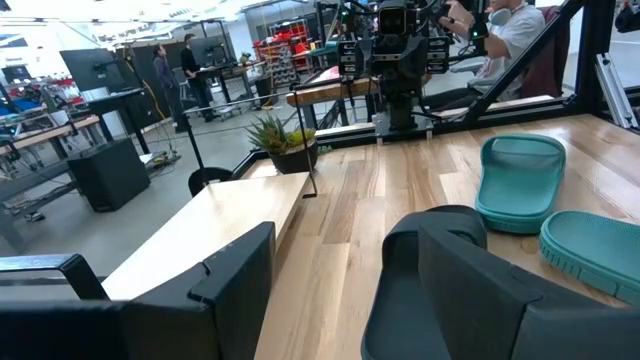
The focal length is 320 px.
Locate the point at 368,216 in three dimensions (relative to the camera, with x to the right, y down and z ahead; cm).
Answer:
(6.7, 4.9, 47.3)

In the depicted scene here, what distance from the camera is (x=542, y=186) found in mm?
395

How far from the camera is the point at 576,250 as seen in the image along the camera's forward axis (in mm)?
295

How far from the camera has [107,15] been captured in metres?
4.107

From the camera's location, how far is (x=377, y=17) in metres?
0.546

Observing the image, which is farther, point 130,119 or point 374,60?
point 130,119

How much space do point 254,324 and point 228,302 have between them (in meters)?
0.022

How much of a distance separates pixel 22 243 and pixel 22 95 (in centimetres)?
174.8

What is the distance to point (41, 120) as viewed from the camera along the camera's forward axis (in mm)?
3208

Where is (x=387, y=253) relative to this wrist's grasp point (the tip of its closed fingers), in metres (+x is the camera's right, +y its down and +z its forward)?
(0.052, 0.048, 0.201)

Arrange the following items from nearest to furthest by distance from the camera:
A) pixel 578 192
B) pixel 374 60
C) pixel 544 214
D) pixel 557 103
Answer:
pixel 544 214 < pixel 578 192 < pixel 374 60 < pixel 557 103

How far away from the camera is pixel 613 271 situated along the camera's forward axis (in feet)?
0.863

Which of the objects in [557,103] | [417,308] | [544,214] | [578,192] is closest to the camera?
[417,308]

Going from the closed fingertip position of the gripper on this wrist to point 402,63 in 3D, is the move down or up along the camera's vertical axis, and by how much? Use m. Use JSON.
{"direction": "up", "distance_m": 0.226}

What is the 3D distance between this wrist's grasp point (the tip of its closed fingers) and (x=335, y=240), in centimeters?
32.9

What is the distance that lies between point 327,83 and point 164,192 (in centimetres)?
230.9

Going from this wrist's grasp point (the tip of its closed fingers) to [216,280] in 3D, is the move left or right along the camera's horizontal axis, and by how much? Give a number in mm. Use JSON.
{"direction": "left", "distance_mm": 32}

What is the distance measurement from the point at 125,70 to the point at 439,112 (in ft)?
14.326

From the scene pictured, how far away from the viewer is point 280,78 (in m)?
4.891

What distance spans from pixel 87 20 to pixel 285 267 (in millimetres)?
5044

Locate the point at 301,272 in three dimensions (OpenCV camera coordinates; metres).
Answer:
(-0.025, 0.107, 0.388)

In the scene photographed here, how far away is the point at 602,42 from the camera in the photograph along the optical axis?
0.589 meters

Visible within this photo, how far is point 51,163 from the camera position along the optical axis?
3339mm

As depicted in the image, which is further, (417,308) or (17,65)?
(17,65)

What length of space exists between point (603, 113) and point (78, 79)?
4380 millimetres

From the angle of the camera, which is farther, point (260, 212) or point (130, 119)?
point (130, 119)

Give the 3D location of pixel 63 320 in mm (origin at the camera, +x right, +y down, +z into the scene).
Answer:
(-27, 14, 33)
